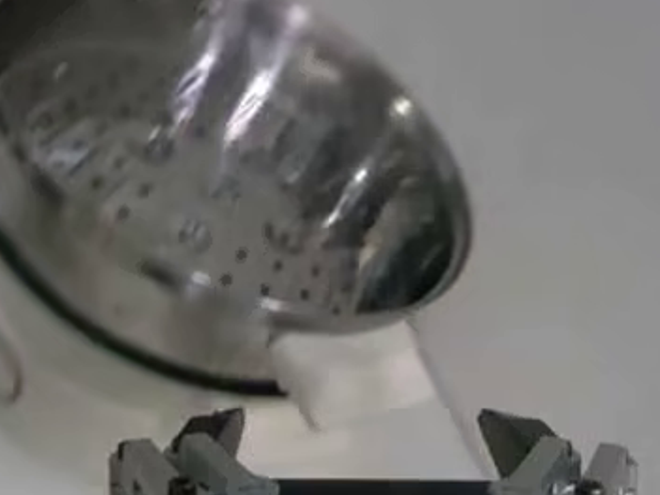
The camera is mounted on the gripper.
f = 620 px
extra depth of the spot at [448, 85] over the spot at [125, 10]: 24.1 centimeters
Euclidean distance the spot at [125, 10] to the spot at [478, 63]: 34.2 centimeters
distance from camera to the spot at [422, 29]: 67.3 centimeters
